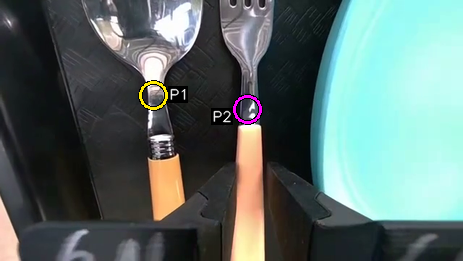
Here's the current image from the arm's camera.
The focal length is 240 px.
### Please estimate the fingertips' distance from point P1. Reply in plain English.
Looks like 56 millimetres.

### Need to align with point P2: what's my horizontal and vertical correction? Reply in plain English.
That's 4 millimetres to the left and 30 millimetres up.

